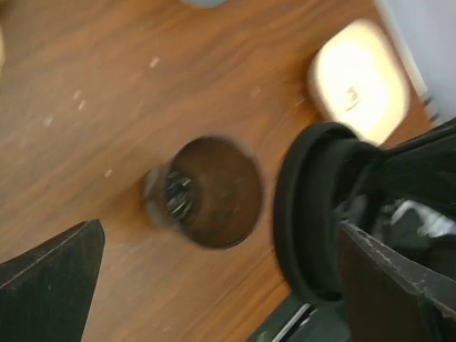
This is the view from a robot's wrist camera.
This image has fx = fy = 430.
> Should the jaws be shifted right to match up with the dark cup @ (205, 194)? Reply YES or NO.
NO
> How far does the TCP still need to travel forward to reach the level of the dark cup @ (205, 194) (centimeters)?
17.5 cm
